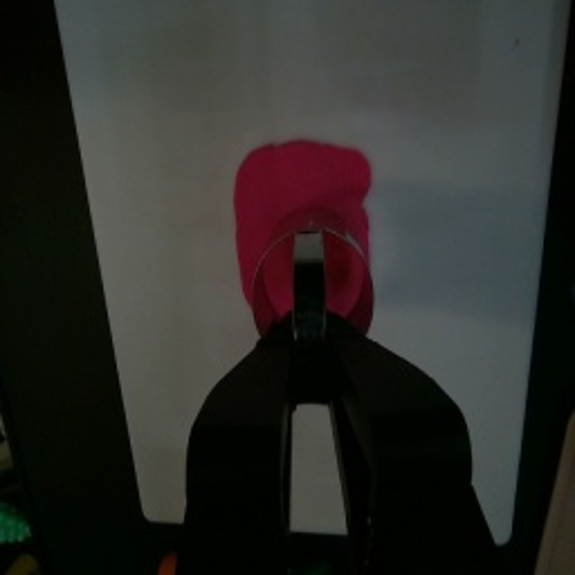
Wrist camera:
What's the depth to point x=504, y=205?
Its depth is about 20.8cm.
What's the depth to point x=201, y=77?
Its depth is about 21.2cm.
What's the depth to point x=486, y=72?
Its depth is about 19.4cm.
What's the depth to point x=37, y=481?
Its depth is about 30.4cm.
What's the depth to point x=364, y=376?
Its depth is about 9.0cm.
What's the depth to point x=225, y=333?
Its depth is about 25.0cm.
